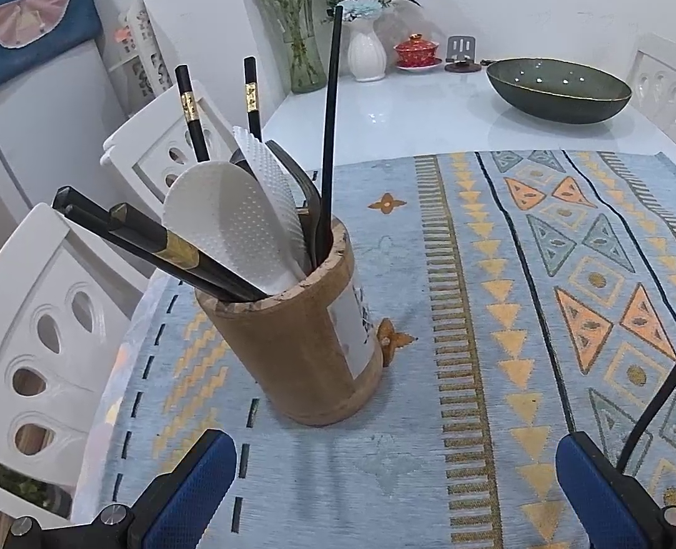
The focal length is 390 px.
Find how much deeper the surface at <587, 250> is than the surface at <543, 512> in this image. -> Approximately 5.6 in.
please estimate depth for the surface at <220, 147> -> Approximately 30.5 in.
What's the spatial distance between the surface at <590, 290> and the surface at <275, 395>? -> Approximately 10.9 in.
